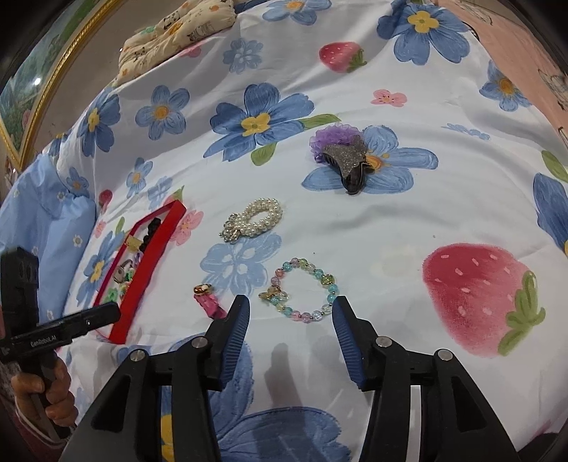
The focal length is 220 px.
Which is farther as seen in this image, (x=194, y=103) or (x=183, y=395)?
(x=194, y=103)

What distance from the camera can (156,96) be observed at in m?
0.43

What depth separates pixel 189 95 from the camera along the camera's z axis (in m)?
0.45

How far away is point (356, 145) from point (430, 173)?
9.5 centimetres

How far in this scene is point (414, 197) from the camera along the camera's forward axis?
193mm

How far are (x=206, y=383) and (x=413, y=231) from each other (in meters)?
0.19

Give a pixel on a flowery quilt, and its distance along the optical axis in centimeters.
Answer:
[355,220], 20.9 centimeters

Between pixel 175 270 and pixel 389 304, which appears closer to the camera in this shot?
pixel 389 304

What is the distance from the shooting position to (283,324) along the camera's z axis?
0.17 meters

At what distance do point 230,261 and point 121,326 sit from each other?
206 mm

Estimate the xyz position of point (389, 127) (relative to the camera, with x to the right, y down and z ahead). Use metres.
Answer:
(0.160, -0.184, 0.286)

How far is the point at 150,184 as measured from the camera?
1.757 feet

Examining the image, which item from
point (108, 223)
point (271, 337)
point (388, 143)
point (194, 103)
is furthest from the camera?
point (108, 223)

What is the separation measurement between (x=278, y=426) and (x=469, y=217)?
241 millimetres

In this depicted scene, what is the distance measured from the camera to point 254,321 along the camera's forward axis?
0.18 metres

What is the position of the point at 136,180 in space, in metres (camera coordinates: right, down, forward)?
(-0.488, -0.205, 0.558)

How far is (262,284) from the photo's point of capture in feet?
0.69

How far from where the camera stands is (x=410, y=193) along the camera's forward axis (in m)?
0.20
